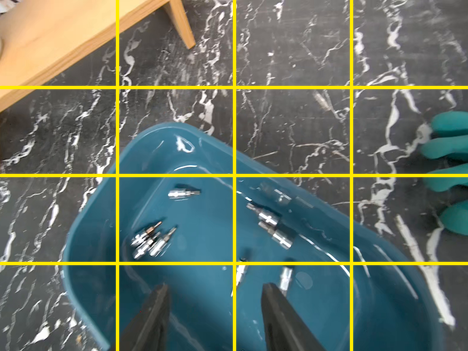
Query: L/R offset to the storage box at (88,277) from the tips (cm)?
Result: 11.5 to the left
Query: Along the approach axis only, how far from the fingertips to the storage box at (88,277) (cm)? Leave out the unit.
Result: 5.8
